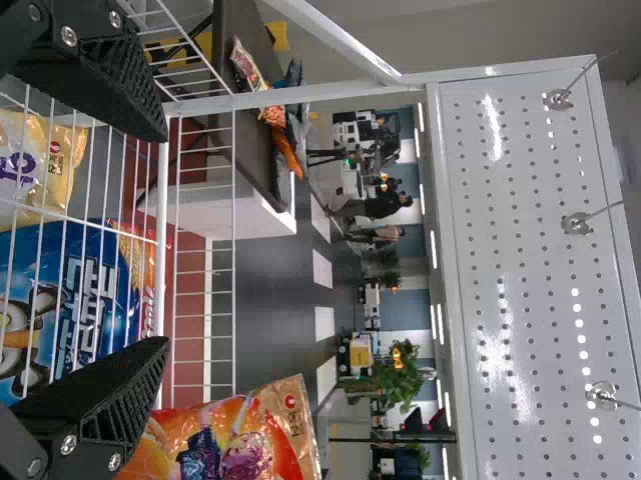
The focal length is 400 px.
Question: dist the spot at column 539, row 372 to the perforated panel at column 530, row 260? [m]
Answer: Approximately 0.114 metres

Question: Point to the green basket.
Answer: Green basket not found

Question: The spot at column 145, row 389 further away than the orange bag at column 235, row 439? Reply YES or NO.
Answer: NO

Question: What's the camera's distance to the spot at column 40, row 422? [m]
Answer: Approximately 0.098 metres

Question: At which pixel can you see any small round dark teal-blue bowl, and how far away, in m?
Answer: No small round dark teal-blue bowl visible

